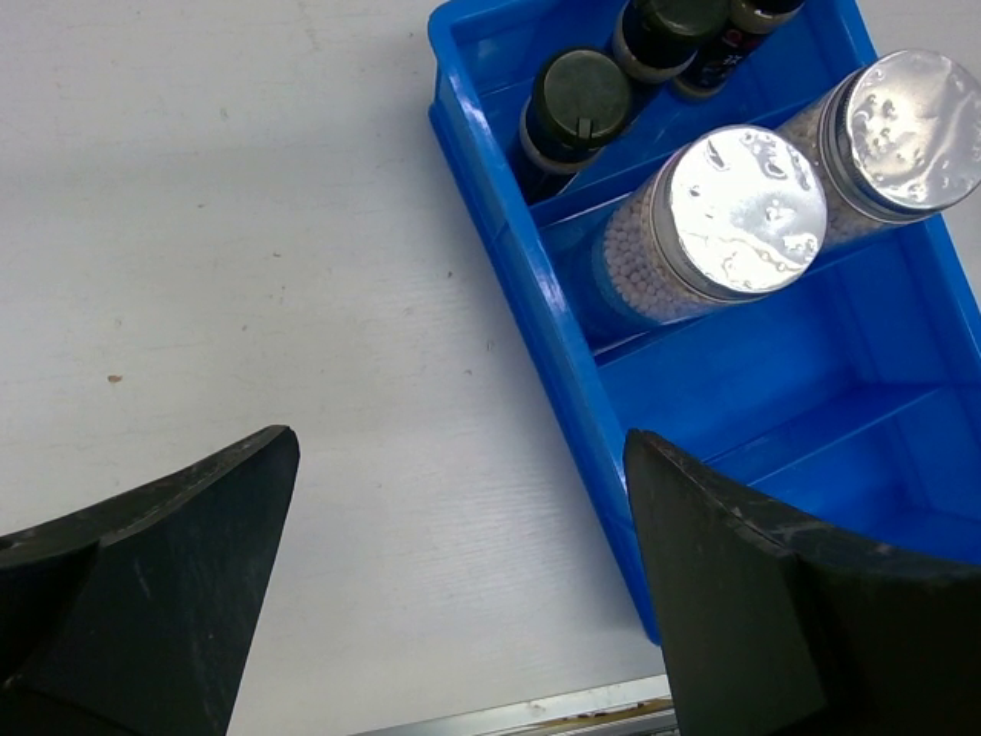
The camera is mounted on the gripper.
the depth at the dark jar at 580,98? In camera coordinates, the dark jar at 580,98 has a depth of 23.5 cm.
How long is a straight line from the fingertips to the silver-lidded jar at 742,209? Straight-line range from the fingertips to the silver-lidded jar at 742,209: 12.4 cm.
I'm aiming for the dark jar at 580,98: left or right from here? To reach the dark jar at 580,98, the hand has to go right.
